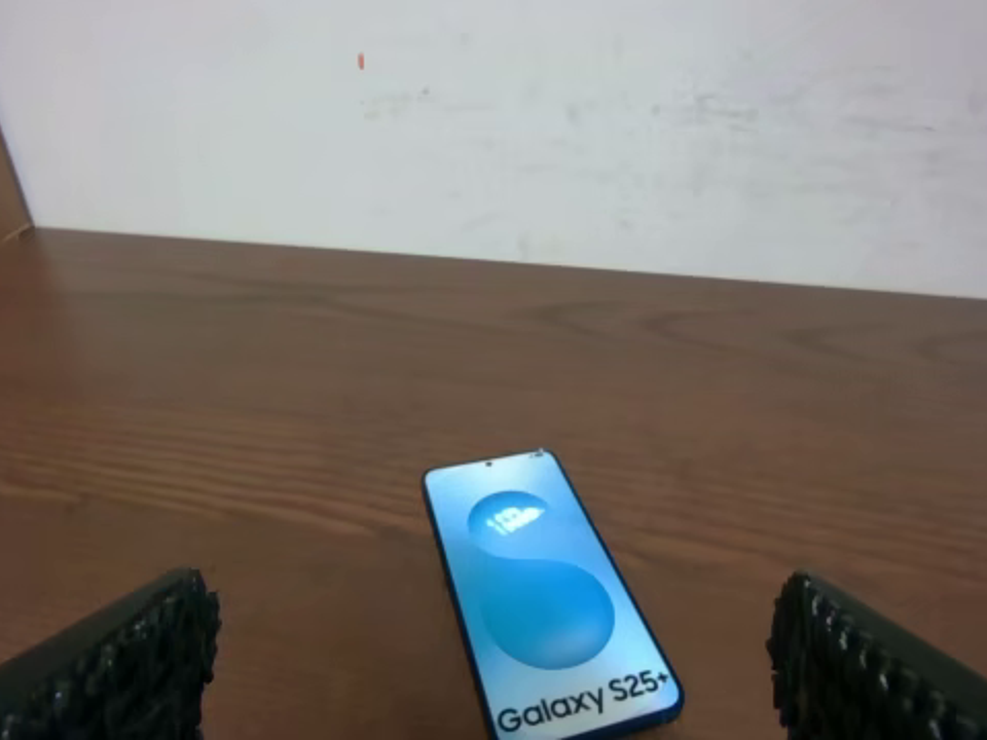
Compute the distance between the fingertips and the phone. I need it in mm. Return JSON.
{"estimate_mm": 204}
